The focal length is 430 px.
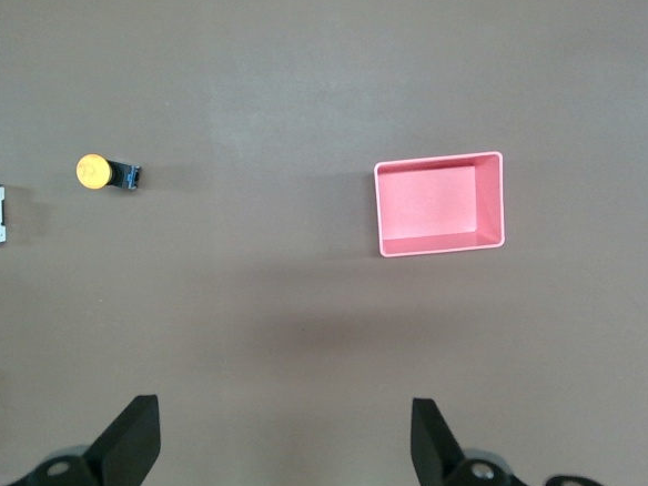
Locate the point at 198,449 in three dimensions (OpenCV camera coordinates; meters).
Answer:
(-0.184, 0.303, 0.615)

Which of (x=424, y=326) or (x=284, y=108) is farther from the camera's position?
(x=424, y=326)

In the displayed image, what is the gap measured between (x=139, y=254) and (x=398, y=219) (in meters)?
0.349

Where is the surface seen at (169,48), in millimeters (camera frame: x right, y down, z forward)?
(-193, -243, 534)

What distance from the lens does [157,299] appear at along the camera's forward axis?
58.2cm

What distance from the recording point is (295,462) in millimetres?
616

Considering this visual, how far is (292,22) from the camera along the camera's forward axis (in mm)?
528

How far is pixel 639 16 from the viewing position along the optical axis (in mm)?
523

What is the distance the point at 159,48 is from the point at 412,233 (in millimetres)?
396

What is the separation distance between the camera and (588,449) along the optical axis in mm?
608

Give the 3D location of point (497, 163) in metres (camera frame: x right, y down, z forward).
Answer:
(0.194, -0.089, 0.483)

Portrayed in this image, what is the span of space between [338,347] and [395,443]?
167 millimetres

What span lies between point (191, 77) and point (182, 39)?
1.80 inches

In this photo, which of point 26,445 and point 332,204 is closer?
point 332,204

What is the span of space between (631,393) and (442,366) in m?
0.269

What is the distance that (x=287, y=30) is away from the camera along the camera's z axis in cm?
52.9

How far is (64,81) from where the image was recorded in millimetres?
541

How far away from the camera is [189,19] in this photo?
52.8cm

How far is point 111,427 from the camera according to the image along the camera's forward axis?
0.124 m

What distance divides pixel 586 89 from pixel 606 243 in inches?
7.82

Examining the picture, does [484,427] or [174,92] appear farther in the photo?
[484,427]
